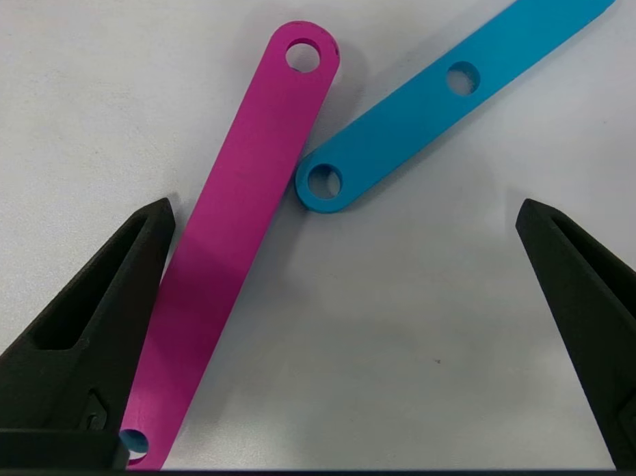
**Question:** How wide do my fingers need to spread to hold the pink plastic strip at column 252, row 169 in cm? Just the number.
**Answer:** 1.9

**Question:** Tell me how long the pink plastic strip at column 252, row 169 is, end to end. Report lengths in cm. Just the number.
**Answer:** 11.6

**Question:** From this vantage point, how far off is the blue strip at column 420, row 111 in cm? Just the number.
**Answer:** 12.9

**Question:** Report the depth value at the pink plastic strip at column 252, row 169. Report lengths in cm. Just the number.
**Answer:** 11.7

